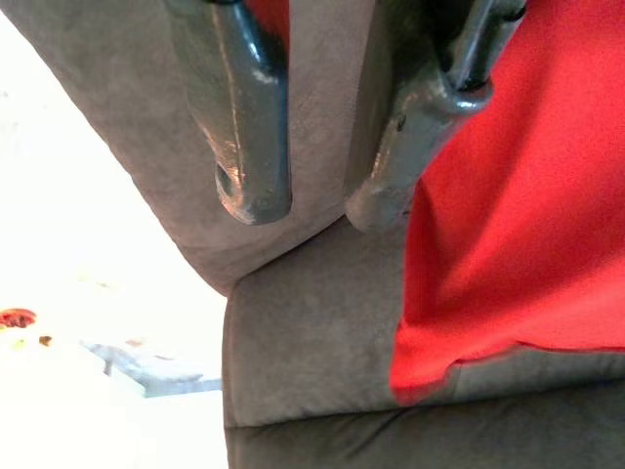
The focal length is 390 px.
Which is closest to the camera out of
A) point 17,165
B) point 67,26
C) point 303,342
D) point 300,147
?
point 67,26

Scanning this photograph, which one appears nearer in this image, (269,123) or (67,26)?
(269,123)

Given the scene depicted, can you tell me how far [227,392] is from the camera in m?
0.492

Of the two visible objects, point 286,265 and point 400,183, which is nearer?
point 400,183

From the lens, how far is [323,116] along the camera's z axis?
1.195 ft

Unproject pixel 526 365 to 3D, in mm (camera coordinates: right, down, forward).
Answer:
(251, 156, 451)

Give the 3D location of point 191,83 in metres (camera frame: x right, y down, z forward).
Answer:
(-0.018, -0.023, 0.057)

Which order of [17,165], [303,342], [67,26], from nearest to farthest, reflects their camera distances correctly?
[67,26] < [303,342] < [17,165]

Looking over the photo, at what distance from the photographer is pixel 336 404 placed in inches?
17.99

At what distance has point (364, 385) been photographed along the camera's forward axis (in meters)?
0.455

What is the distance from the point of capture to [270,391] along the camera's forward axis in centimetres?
46.8

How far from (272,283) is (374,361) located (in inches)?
6.14

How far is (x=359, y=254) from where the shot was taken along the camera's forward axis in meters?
0.480

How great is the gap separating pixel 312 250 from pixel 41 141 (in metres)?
0.908

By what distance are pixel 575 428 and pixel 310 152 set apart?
1.362 ft

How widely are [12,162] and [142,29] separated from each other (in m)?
1.067

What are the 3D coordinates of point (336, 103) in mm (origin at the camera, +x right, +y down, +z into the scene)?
(21, -124, 362)

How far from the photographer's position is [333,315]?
0.463 metres

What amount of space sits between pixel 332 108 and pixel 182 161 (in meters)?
0.149

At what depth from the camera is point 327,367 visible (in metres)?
0.458

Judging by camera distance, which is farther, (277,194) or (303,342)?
(303,342)

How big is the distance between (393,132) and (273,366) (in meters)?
0.448

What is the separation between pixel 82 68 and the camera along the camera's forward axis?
0.275 m
